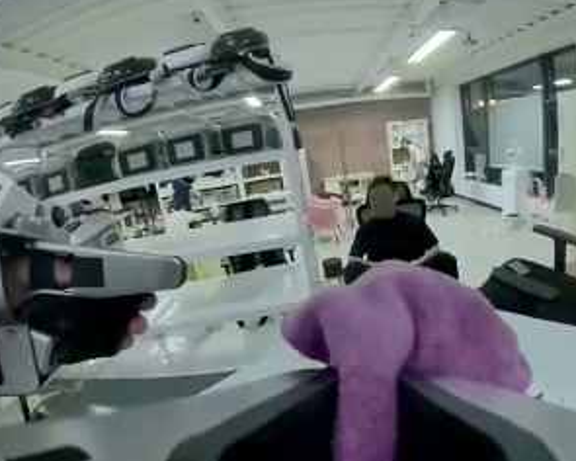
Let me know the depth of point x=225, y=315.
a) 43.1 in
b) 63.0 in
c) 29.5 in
b
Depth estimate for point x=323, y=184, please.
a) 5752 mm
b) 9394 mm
a
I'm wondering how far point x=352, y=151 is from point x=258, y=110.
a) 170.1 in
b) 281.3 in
a
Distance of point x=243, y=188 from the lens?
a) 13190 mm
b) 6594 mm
b
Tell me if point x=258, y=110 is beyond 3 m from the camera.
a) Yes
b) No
b
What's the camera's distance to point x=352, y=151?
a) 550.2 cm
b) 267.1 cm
a
